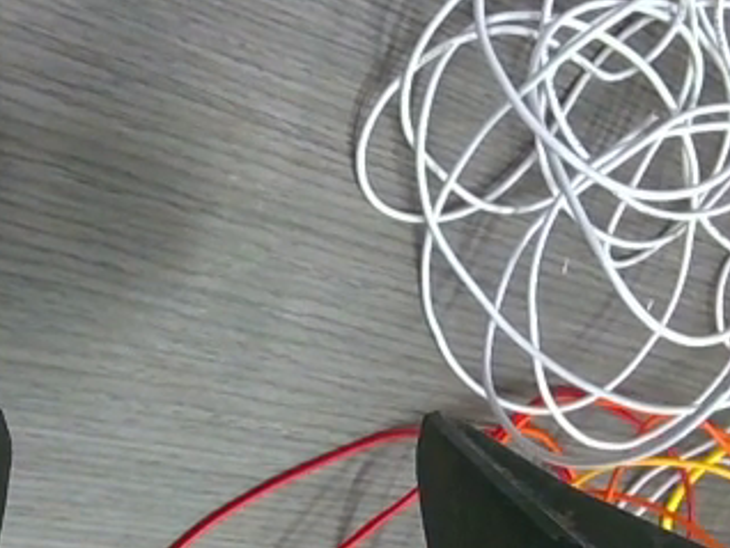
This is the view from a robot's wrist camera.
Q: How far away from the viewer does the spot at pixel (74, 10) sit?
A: Depth: 0.160 metres.
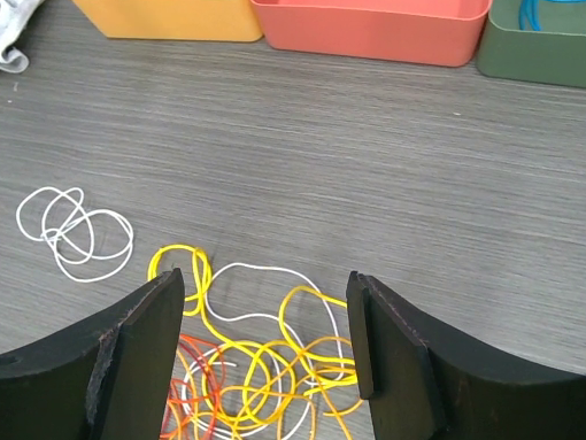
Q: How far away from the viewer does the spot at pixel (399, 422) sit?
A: Depth: 0.098 metres.
